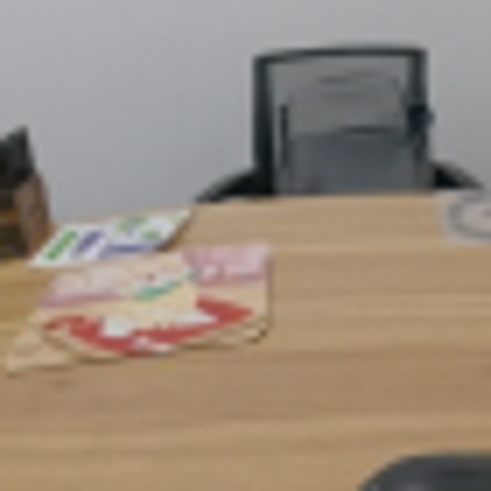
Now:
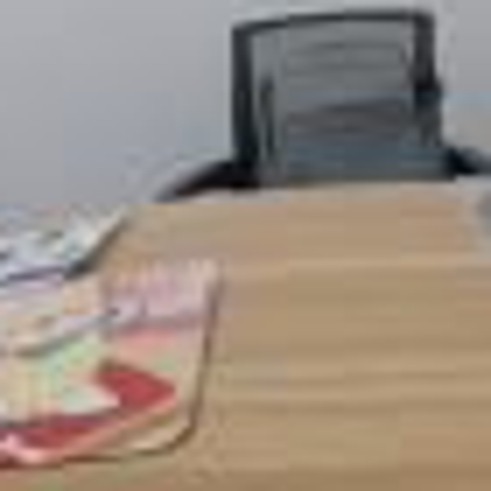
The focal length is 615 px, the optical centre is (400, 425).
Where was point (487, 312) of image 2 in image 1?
[446, 274]
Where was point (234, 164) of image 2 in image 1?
[254, 177]
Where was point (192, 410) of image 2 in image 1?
[266, 321]
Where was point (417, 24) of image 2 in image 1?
[411, 59]
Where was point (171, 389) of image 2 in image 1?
[251, 311]
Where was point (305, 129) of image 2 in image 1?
[316, 148]
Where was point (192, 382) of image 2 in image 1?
[264, 308]
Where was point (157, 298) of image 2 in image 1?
[229, 263]
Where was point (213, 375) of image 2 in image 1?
[276, 305]
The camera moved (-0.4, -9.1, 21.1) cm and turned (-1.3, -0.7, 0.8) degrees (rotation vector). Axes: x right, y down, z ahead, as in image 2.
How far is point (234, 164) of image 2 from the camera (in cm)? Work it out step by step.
Same point in image 1: (254, 177)
Lens distortion: too large to triangulate
Estimated depth ≈ 114.9 cm
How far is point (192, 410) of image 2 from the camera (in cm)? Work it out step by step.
Same point in image 1: (266, 321)
Lens distortion: too large to triangulate
Estimated depth ≈ 30.7 cm
